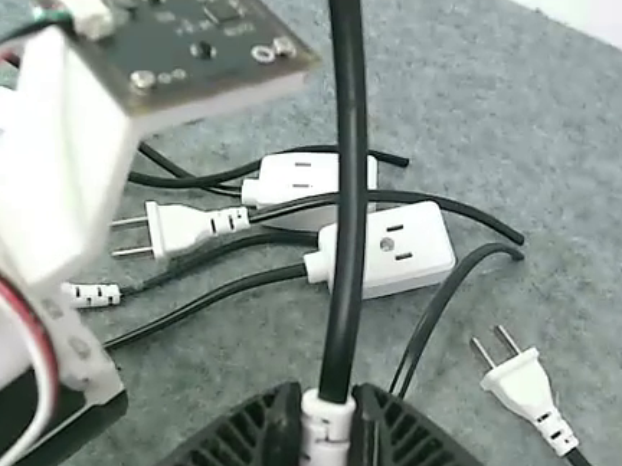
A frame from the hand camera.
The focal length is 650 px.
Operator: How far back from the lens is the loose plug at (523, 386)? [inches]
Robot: Roughly 9.2 in.
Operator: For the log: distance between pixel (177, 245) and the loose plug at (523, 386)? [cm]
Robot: Around 14.2 cm, point to point.
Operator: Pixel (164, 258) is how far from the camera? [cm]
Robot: Roughly 25.9 cm from the viewpoint.
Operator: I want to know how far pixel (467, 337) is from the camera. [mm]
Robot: Looks like 252 mm.
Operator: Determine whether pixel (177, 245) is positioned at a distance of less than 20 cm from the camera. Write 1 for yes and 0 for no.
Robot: 0
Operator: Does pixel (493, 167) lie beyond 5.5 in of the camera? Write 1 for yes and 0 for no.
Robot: 1
